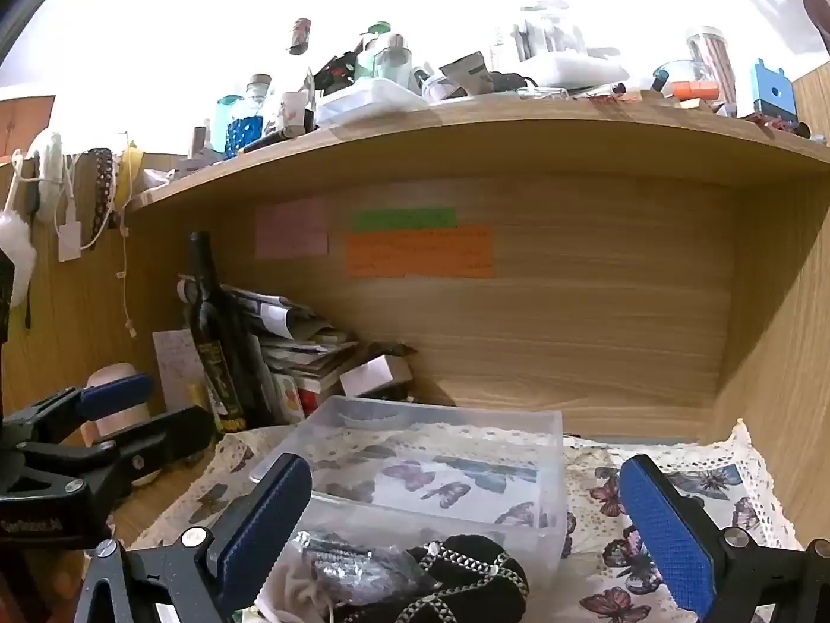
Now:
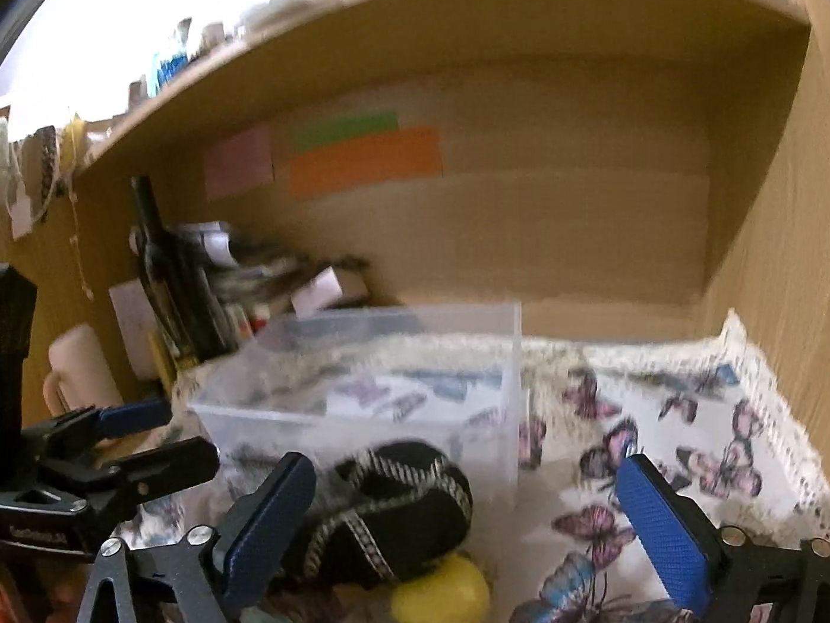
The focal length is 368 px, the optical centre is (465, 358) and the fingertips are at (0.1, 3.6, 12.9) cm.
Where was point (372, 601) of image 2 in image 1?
out of view
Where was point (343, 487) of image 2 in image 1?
[417, 572]
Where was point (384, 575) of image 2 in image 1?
out of view
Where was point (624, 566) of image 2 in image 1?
out of view
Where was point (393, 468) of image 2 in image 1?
[459, 559]
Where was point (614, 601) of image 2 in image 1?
out of view
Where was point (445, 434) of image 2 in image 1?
[488, 523]
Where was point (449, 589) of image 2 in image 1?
out of view
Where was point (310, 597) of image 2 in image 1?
out of view
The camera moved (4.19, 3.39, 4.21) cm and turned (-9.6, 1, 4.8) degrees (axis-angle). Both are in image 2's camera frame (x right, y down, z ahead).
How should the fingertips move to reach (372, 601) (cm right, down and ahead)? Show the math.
Match in image 1: out of view, so can't triangulate
Depth by eye ≈ 16.9 cm
Right of the camera ≈ -5.3 cm
Down from the camera ≈ 13.7 cm
Offset = (right, down, depth) - fingertips = (-5.3, 13.7, 16.9) - (0.1, 3.6, 12.9) = (-5.4, 10.1, 4.0) cm
Between the fingers? no
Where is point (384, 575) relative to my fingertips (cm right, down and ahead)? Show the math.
Match in image 1: out of view, so can't triangulate
Depth by eye ≈ 13.9 cm
Right of the camera ≈ -3.6 cm
Down from the camera ≈ 9.6 cm
Offset = (right, down, depth) - fingertips = (-3.6, 9.6, 13.9) - (0.1, 3.6, 12.9) = (-3.7, 6.0, 1.0) cm
Between the fingers? no
